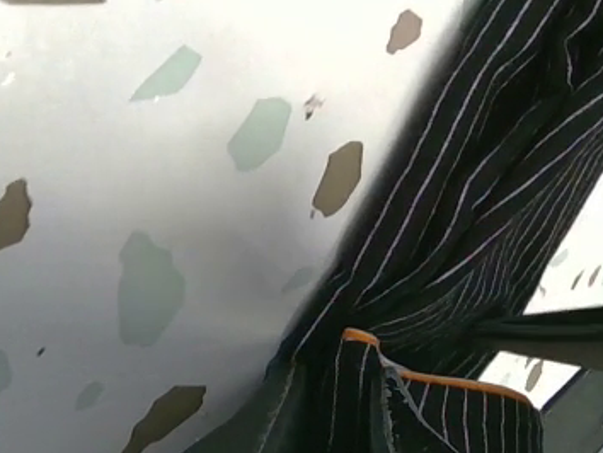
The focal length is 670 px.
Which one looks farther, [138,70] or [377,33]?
[377,33]

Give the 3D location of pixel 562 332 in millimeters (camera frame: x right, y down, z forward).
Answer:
(65, 26, 158)

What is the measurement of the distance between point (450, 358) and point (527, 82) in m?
0.075

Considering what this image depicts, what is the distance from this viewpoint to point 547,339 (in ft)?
0.537

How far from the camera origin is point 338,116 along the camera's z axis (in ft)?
0.414

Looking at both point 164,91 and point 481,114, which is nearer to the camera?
point 164,91

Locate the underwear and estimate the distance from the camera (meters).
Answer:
(551, 92), 0.151 meters

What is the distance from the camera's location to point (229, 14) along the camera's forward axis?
101 mm

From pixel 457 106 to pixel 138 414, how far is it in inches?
3.51

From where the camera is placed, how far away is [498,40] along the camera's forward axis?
0.141 meters

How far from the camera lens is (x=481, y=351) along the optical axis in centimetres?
18.5

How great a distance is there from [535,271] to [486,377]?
2.73 inches

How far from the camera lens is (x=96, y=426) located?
0.116 metres

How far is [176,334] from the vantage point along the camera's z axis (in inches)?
4.75

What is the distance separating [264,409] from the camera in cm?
10.9

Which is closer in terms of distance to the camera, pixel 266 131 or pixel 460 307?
pixel 266 131

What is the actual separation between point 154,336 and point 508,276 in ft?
0.321

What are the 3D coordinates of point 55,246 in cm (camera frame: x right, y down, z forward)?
(-3.4, 0.3, 9.7)
